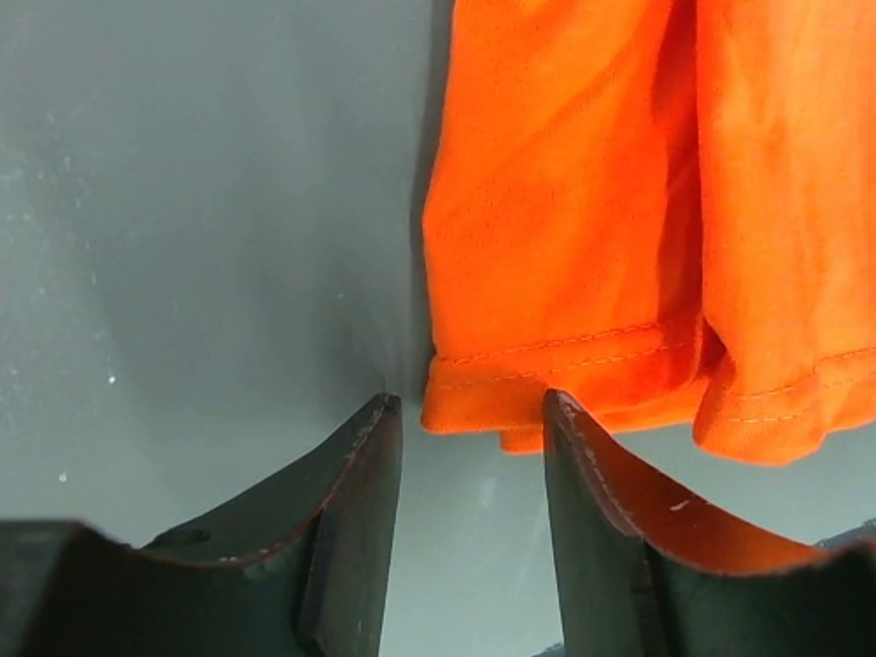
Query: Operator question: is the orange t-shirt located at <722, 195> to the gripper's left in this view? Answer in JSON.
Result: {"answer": false}
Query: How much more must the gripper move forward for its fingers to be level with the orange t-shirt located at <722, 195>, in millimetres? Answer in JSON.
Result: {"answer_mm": 18}
